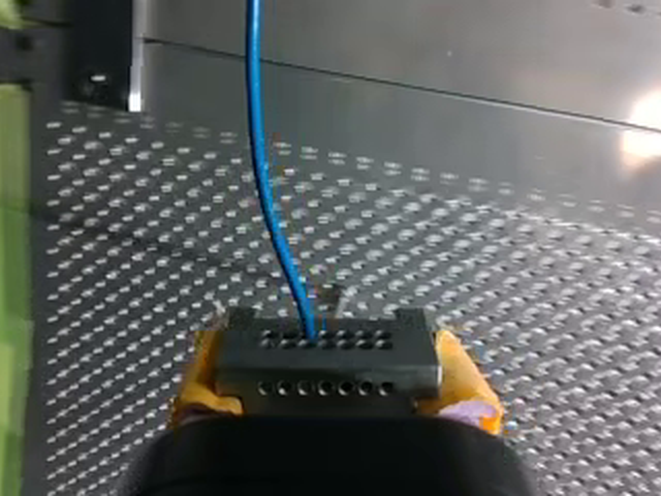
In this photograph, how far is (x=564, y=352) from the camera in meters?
0.465

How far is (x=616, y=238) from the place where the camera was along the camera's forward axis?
43.6cm

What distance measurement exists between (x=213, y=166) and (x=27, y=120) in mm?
145

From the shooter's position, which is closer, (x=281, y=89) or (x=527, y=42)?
(x=527, y=42)

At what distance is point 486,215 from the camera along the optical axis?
44.2 centimetres

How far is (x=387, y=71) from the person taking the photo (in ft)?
1.384

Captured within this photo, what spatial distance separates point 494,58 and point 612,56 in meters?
0.072

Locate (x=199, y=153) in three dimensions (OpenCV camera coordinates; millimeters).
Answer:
(-96, -69, 455)

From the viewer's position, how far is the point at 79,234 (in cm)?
48.7

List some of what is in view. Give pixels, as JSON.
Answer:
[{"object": "connector", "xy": [327, 360]}]

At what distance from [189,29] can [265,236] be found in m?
0.153

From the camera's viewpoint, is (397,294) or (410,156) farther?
(397,294)

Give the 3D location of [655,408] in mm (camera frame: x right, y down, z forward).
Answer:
(242, 120, 468)

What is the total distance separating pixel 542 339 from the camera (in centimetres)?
46.4

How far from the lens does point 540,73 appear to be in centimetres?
41.1

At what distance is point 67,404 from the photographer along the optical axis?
0.537 meters

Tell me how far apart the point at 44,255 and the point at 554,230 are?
15.37 inches
